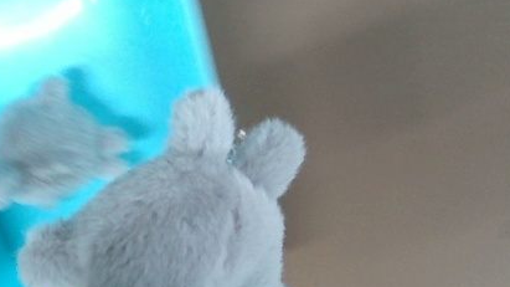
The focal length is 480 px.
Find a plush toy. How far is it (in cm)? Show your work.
Pixel: (51, 147)
Opposite edges: (19, 101), (63, 197)
Size in pixels = √((63 - 19)² + (197 - 101)²) = 106 px
True size ≈ 8.0 cm
Distance from the camera = focal length × true size / size in pixels = 480 × 8.0 / 106 = 36.2 cm
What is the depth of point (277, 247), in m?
0.164
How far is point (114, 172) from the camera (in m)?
0.405
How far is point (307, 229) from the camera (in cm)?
44.9
